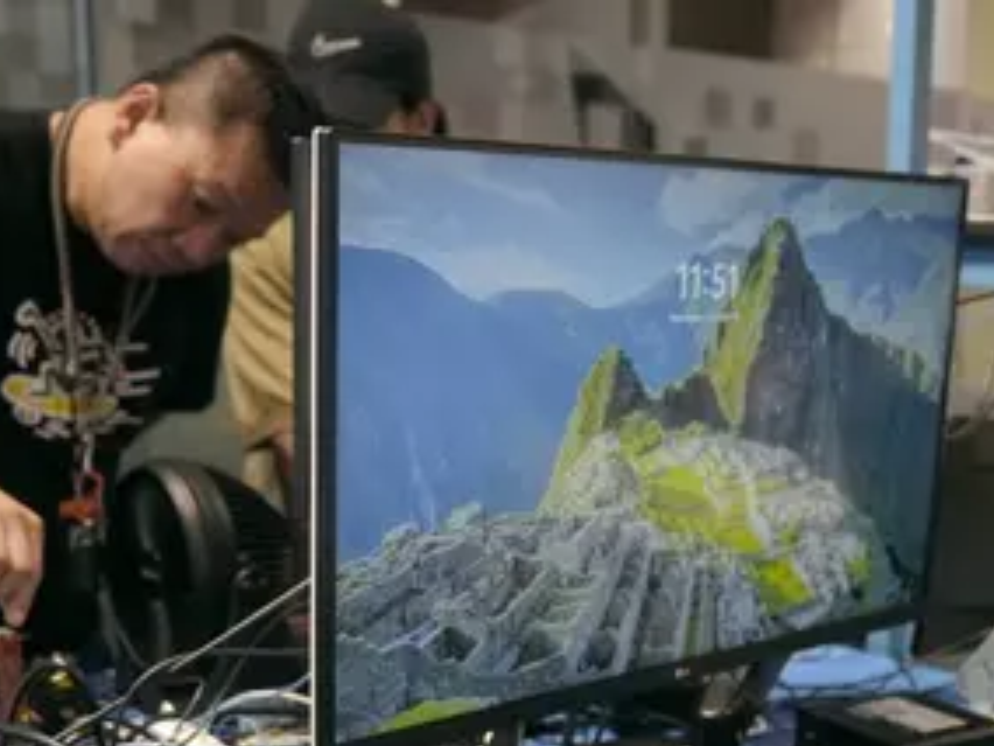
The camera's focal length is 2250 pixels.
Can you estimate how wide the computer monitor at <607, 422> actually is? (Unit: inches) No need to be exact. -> Maybe 21 inches.
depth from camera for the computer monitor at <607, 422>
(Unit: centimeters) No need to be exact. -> It's roughly 174 centimeters from the lens.
